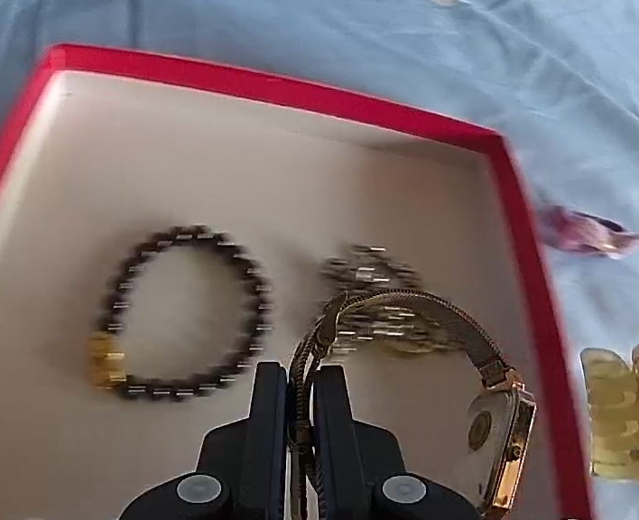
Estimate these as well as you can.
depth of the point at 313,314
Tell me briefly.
Maybe 201 millimeters.
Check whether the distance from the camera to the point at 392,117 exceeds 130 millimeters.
Yes.
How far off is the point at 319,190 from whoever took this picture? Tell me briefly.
Somewhere near 234 millimeters.
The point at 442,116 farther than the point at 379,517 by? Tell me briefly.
Roughly 171 millimeters.
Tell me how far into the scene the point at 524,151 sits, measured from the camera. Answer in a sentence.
Its depth is about 277 millimeters.
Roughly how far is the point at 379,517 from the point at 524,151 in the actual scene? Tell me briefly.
roughly 245 millimeters
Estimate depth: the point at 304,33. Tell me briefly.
272 millimeters or so.
